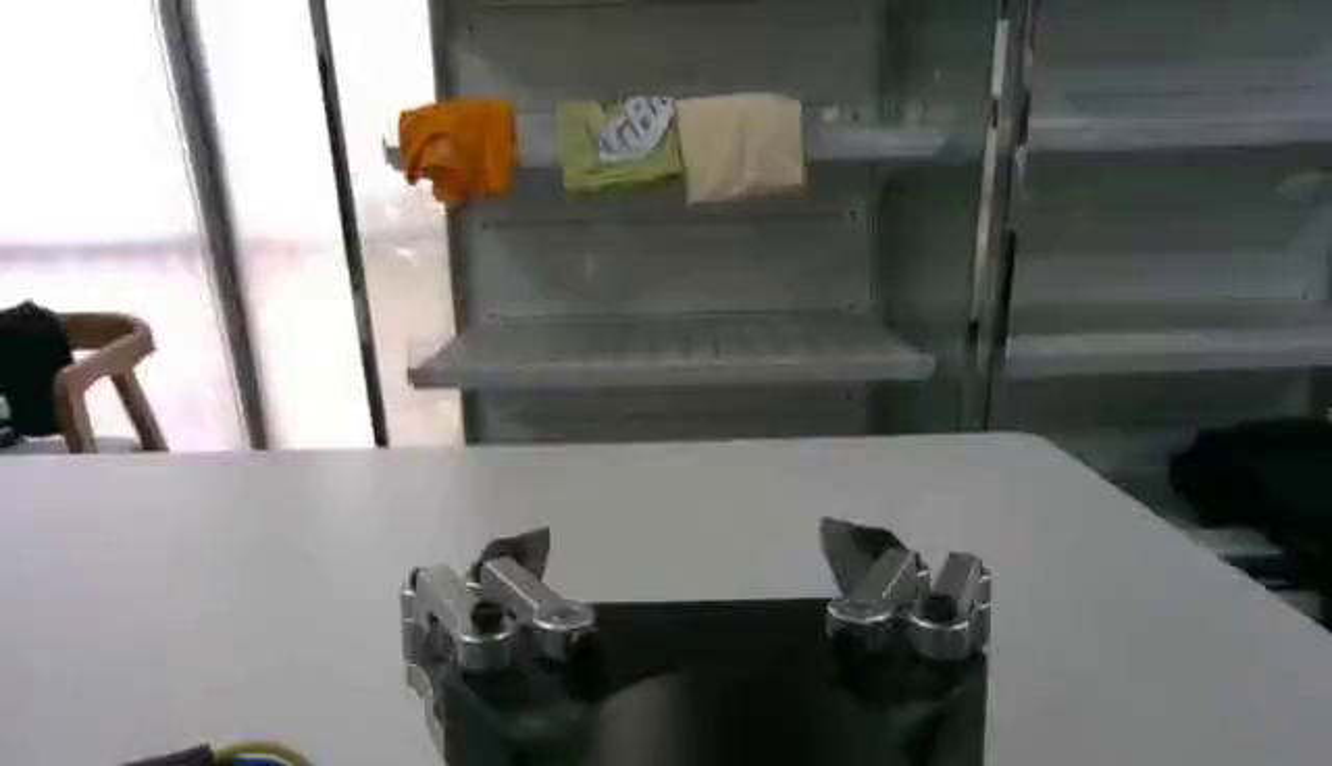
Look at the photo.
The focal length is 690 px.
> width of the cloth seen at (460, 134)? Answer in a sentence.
Measured across, the cloth seen at (460, 134) comes to 7.1in.
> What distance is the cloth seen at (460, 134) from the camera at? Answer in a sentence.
The cloth seen at (460, 134) is at a depth of 42.2in.
